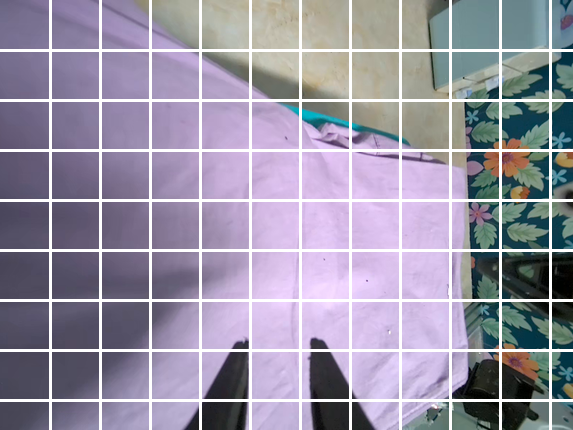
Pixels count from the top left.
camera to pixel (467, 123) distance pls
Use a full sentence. From the viewpoint of this photo, pixel (467, 123) is 67.6 cm away.
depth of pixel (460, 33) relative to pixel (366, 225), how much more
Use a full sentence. Relative to pixel (366, 225), pixel (460, 33) is further back by 29.0 cm.
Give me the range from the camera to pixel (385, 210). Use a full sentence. Relative to the camera, pixel (385, 210) sits at a depth of 19.5 cm.
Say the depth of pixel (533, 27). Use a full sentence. The depth at pixel (533, 27) is 39.6 cm.
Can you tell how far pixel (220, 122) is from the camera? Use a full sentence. Pixel (220, 122) sits 11.8 cm from the camera.
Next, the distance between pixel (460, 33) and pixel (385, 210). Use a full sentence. A straight line from pixel (460, 33) to pixel (385, 210) would be 50.6 cm long.
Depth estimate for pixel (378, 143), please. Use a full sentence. Along the camera's viewing axis, pixel (378, 143) is 18.9 cm out.
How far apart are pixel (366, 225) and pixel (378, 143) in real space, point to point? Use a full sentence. Going straight from pixel (366, 225) to pixel (378, 143) covers 6.1 cm.
